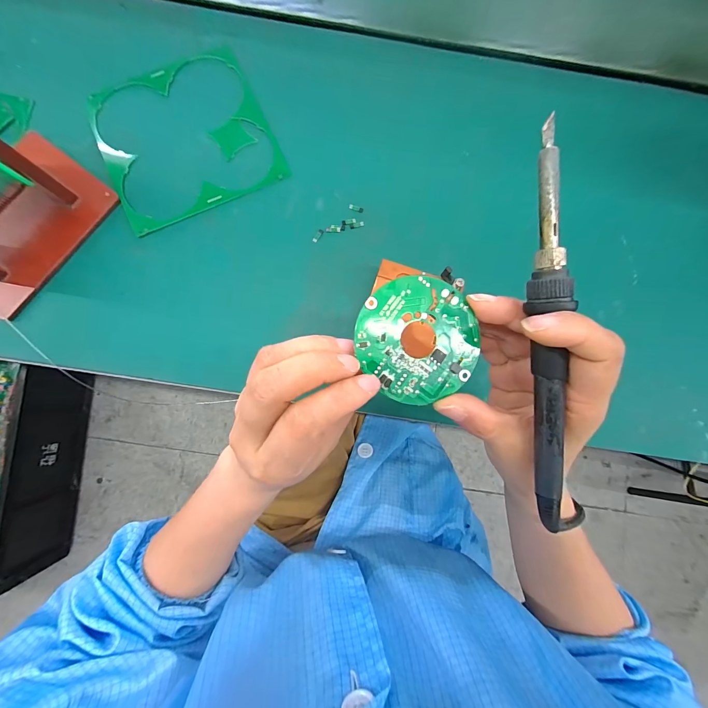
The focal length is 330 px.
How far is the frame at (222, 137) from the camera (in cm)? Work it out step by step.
Opposite edges: (106, 171), (262, 109)
Physical size ≈ 15.2 cm
Apparent size = sqrt((262 - 106)^2 + (171 - 109)^2) = 168 px
Distance = focal length * physical size / apparent size = 330 * 15.2 / 168 = 29.9 cm
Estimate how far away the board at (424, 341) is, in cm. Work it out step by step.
Opposite edges: (417, 275), (417, 405)
Physical size ≈ 6.8 cm
Apparent size = 405 - 275 = 130 px
Distance = focal length * physical size / apparent size = 330 * 6.8 / 130 = 17.3 cm
